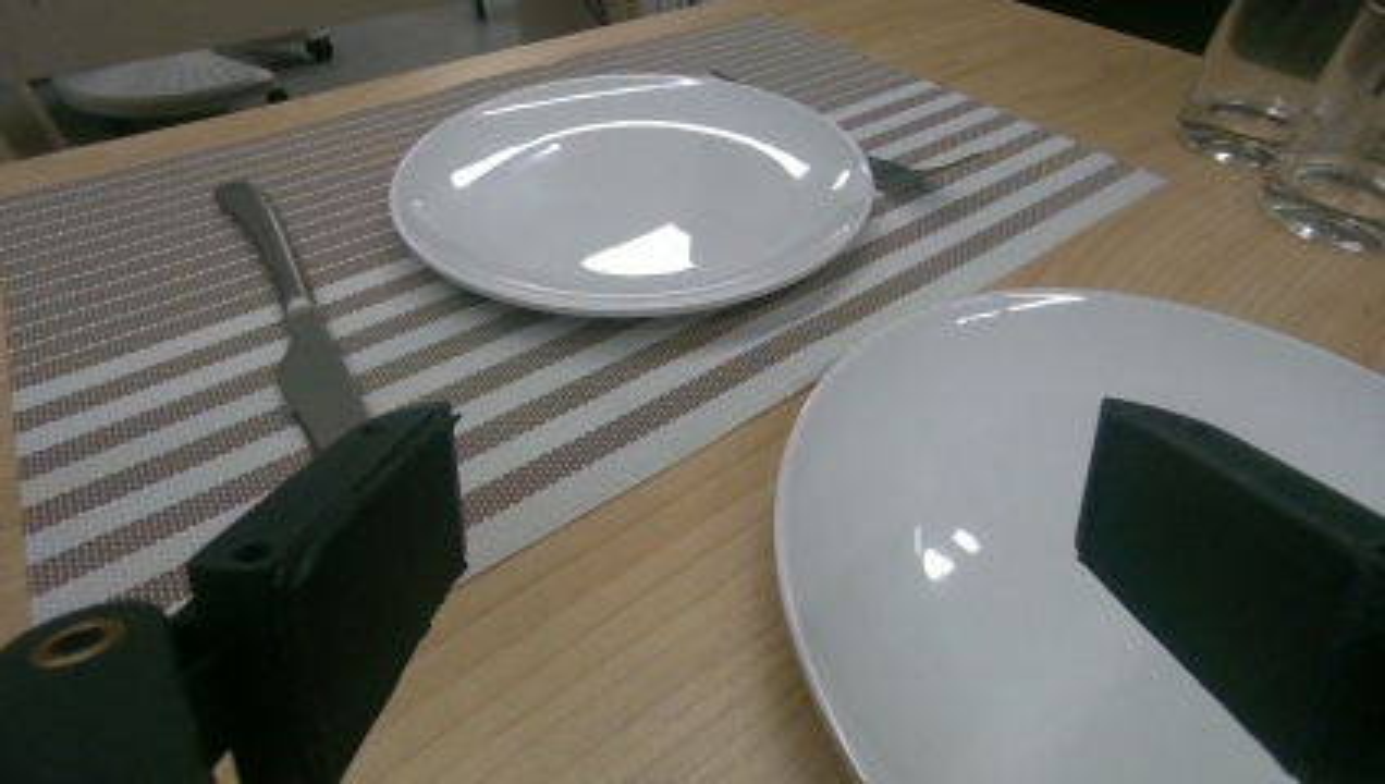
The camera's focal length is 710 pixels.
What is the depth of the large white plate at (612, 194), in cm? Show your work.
Physical size: about 19.3 cm
Edges: (390, 196), (870, 196)
Apparent size = 870 - 390 = 480 px
Depth = focal length * physical size / apparent size = 710 * 19.3 / 480 = 28.5 cm
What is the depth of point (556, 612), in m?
0.177
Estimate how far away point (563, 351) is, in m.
0.246
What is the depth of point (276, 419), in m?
0.221
